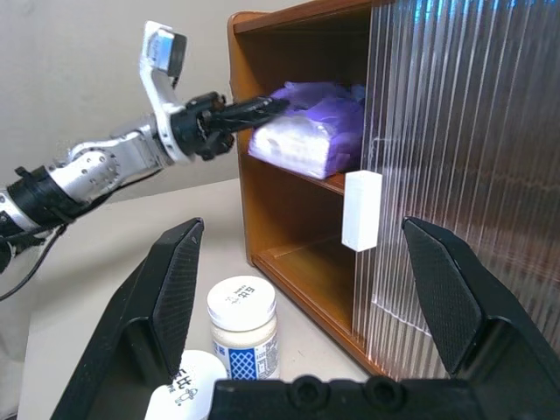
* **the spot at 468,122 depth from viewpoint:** 182 mm
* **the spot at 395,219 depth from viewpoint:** 240 mm
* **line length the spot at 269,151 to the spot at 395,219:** 152 mm
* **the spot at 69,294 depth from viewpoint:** 429 mm
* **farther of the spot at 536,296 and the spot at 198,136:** the spot at 198,136
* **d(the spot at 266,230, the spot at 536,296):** 315 mm
